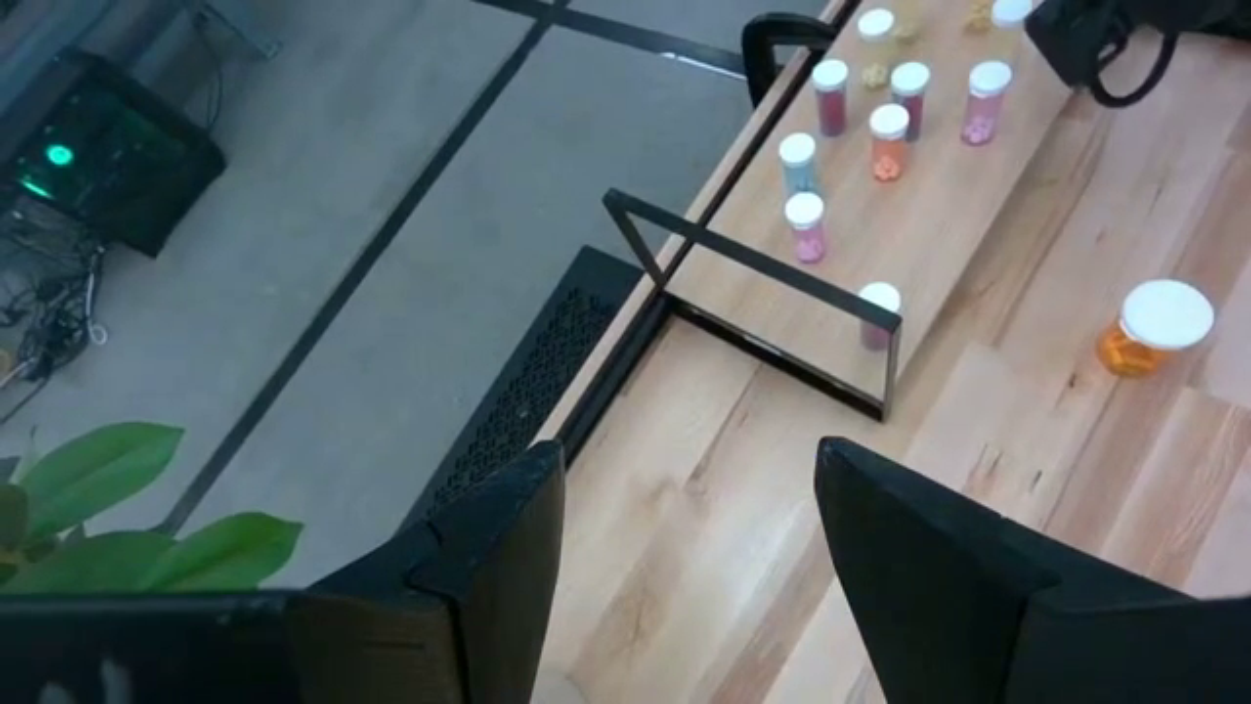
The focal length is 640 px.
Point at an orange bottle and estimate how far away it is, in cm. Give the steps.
Pixel: (1165, 321)
Opposite edges: (1129, 293), (1171, 355)
Size in pixels = √((1171 - 1129)² + (355 - 293)²) = 75 px
Physical size ≈ 4.4 cm
Depth = focal length · physical size / size in pixels = 640 · 4.4 / 75 = 37.5 cm
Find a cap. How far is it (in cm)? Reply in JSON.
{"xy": [992, 71], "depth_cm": 44.2}
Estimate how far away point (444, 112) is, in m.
2.071
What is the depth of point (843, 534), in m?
0.095
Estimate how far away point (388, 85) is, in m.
2.223
